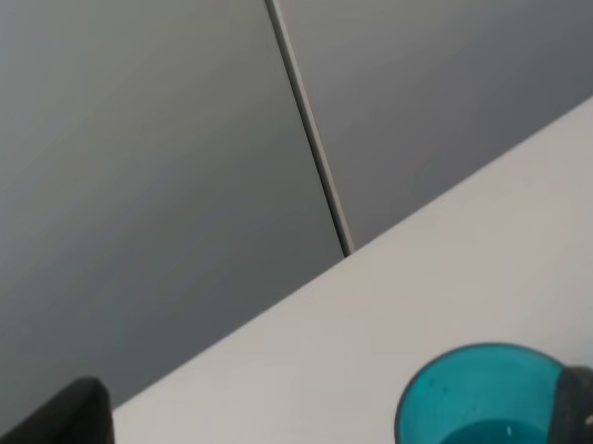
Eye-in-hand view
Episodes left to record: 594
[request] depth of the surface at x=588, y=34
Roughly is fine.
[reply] About 59 cm.
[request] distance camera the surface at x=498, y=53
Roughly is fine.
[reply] About 56 cm.
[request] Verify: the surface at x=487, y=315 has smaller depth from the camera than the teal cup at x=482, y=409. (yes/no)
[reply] No.
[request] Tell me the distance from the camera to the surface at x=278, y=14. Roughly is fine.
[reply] About 46 cm.
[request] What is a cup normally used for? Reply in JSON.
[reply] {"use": "holding drinks"}
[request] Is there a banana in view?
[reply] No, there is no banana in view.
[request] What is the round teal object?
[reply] A teal cup
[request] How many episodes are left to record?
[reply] There are 594 episodes left to record.
